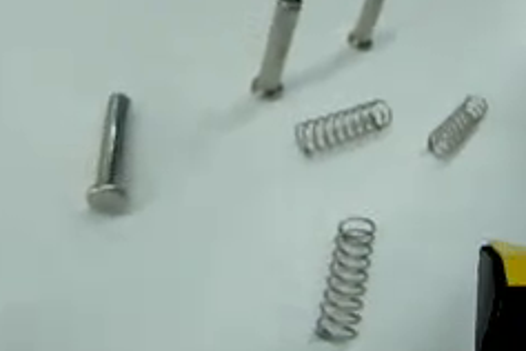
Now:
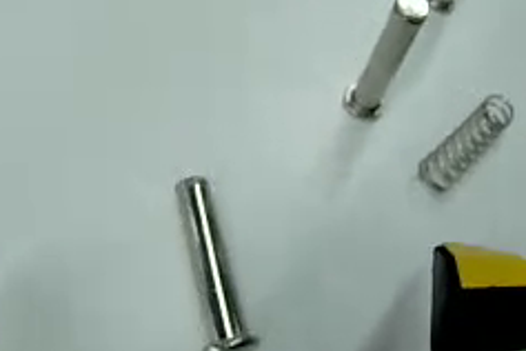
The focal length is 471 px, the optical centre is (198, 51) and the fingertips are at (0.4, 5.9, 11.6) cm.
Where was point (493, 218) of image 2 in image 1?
[357, 188]
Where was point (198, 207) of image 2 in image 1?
[114, 110]
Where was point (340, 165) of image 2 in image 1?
[235, 124]
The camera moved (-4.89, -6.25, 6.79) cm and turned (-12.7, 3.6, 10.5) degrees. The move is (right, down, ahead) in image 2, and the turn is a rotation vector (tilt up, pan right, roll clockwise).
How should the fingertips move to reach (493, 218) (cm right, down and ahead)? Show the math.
In image 1: (357, 188)
Lens distortion: too large to triangulate
Estimated depth ≈ 15.3 cm
Right of the camera ≈ 11.9 cm
Down from the camera ≈ 6.7 cm
Offset = (right, down, depth) − fingertips = (11.9, 6.7, 15.3) − (0.4, 5.9, 11.6) = (11.5, 0.8, 3.7) cm
Between the fingers? no
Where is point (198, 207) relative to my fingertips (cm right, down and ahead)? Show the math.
In image 1: (114, 110)
Lens distortion: small
Corrected for the turn = (114, 110) rotated by (12.7, -3.6, -10.5) degrees = (87, 23)
Shift in y = 23 − 207 = -184 px
Pixels from centre = 23 − 51 = -28 px
Depth = (focal length × move down − pixels from centre × move ahead) ÷ shift = (471 × (-6.25) − (-28) × 6.79) ÷ (-184) = (-2943.75 − (-190.12)) ÷ (-184) = -2753.63 ÷ (-184) = 15.0 cm
Right of the camera ≈ 0.0 cm
Down from the camera ≈ 5.1 cm
Offset = (right, down, depth) − fingertips = (0.0, 5.1, 15.0) − (0.4, 5.9, 11.6) = (-0.4, -0.8, 3.4) cm
Between the fingers? no
